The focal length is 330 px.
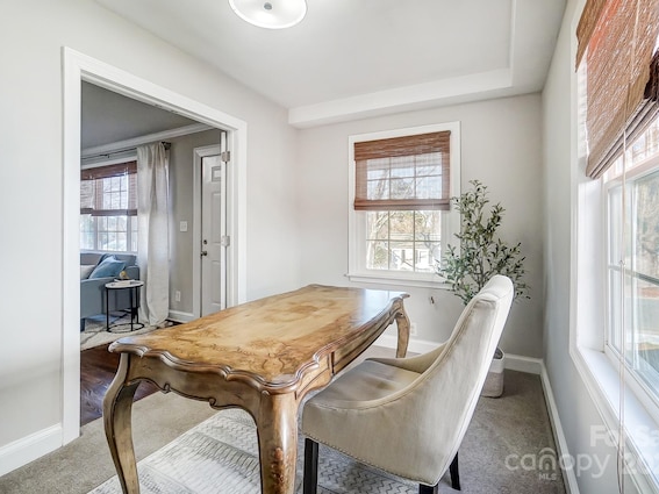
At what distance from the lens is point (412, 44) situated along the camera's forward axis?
233cm

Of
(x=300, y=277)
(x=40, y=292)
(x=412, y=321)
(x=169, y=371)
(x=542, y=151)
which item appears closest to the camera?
(x=169, y=371)

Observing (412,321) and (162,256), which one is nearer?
(412,321)

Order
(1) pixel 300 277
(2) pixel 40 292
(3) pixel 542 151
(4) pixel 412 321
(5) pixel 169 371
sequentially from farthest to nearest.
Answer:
(1) pixel 300 277, (4) pixel 412 321, (3) pixel 542 151, (2) pixel 40 292, (5) pixel 169 371

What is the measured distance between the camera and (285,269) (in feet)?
11.7

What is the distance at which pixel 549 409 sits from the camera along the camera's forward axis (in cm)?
206

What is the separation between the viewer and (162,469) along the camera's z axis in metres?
1.61

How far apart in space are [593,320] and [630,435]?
2.40 ft

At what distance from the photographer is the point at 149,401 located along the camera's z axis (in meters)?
2.28

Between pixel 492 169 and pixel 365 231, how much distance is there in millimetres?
1322

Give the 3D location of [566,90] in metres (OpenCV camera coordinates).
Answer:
(1.23, -0.81, 1.66)

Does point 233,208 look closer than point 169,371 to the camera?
No

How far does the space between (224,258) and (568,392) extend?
8.64ft

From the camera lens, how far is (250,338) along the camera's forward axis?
4.14ft

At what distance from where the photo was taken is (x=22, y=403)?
5.54ft

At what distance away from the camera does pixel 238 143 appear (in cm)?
294

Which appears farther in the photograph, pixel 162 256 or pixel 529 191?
pixel 162 256

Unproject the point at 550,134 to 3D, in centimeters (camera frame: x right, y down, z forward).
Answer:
(150, -76, 218)

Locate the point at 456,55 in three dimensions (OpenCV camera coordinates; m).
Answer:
(0.96, -1.45, 2.44)

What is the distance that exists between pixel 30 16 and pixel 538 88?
130 inches

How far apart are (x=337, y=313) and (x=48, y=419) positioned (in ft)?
5.38

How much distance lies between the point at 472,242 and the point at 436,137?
3.36 ft

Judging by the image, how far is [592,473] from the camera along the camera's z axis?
3.67ft
